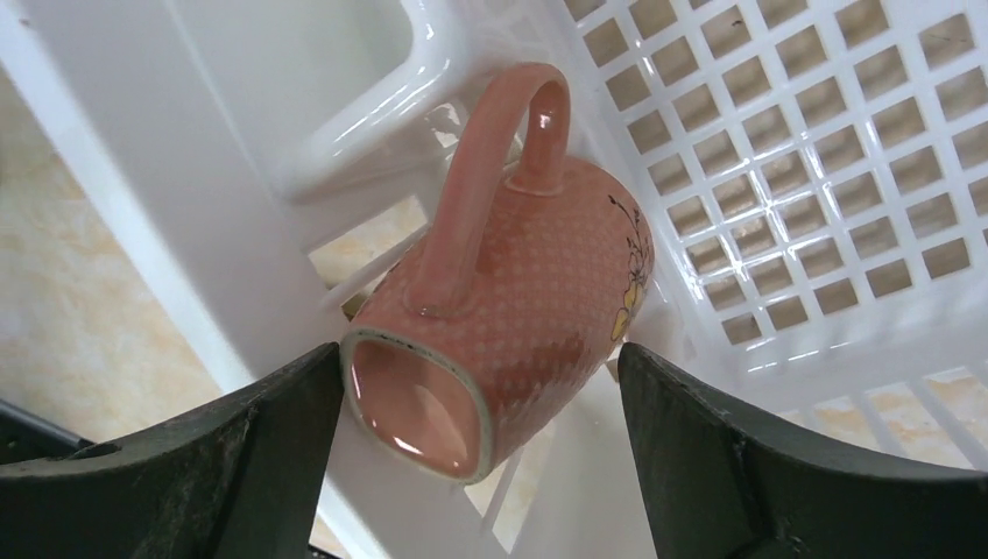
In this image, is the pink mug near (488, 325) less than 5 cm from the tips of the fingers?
Yes.
